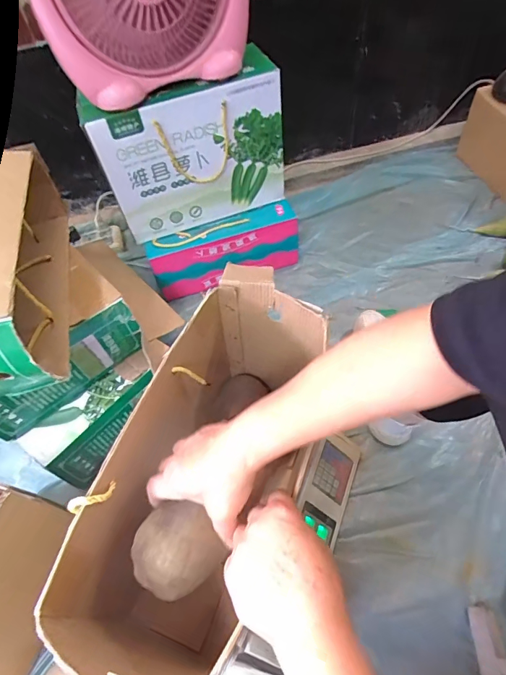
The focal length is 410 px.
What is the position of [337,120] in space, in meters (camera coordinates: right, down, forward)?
(0.255, -0.658, 1.229)

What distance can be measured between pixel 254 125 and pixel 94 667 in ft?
2.691

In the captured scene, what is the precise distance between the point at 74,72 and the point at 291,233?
0.491 m

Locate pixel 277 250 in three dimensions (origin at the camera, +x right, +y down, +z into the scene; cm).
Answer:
(5.8, -20.2, 94.2)

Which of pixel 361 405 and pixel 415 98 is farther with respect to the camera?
pixel 415 98

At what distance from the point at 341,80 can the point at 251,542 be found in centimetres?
117.9

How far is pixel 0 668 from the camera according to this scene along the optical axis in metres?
0.505

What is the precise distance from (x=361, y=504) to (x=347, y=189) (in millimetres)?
831

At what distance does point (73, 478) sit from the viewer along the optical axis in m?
0.683

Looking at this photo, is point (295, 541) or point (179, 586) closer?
point (295, 541)

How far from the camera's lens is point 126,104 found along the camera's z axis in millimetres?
698

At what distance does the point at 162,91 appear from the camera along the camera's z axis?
2.331ft

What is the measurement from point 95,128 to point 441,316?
66.6cm

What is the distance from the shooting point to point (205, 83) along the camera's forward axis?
0.721m

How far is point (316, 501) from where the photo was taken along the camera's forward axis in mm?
627

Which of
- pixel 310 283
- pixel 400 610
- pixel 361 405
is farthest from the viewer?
pixel 310 283

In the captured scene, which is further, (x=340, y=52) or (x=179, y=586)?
(x=340, y=52)

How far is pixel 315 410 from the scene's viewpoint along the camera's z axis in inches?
11.87

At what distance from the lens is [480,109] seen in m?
1.040

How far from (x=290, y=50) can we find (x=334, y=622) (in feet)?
3.930

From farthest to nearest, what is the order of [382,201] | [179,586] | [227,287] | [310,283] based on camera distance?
[382,201], [310,283], [227,287], [179,586]

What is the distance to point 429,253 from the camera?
3.198 ft

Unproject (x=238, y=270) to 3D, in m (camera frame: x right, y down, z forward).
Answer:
(-0.020, -0.090, 0.544)
